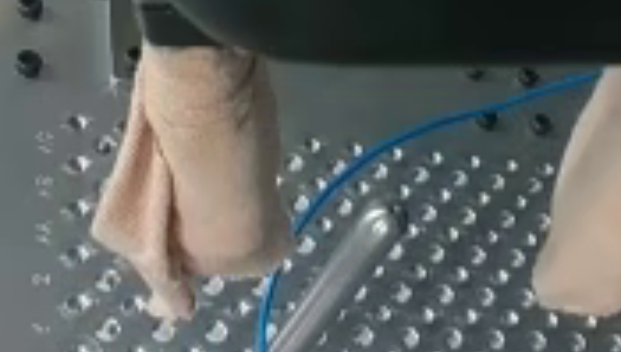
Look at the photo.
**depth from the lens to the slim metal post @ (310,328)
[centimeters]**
30.7 cm.

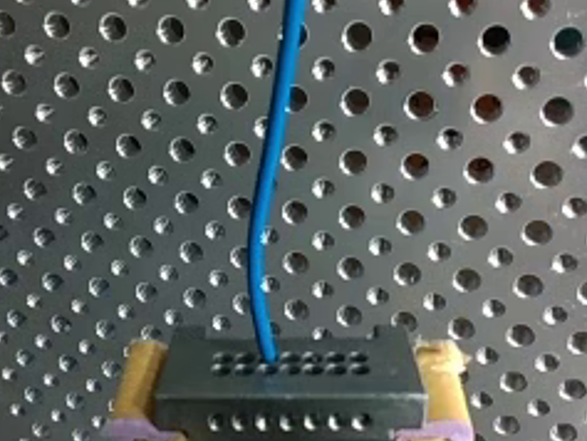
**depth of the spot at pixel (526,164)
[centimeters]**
23.5 cm.

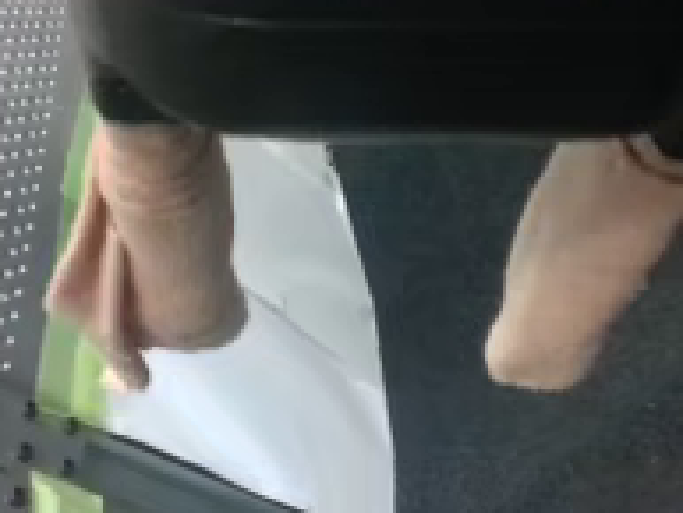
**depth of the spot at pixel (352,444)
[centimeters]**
88.5 cm.

